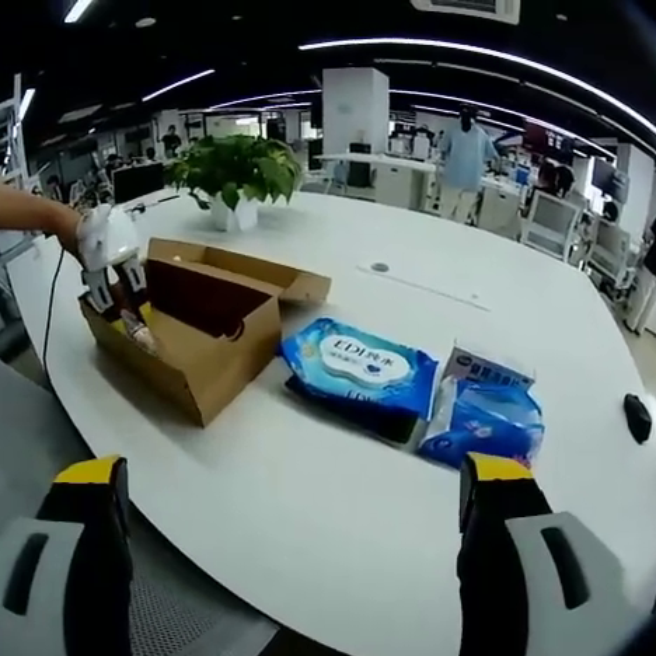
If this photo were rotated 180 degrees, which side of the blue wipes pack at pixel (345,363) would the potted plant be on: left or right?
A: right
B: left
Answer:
A
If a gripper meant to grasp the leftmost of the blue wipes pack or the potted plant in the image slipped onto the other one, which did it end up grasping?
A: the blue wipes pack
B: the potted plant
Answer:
A
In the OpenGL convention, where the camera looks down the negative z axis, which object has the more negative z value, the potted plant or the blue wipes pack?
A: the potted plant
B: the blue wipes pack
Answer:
A
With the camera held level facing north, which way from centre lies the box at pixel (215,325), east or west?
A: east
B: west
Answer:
B
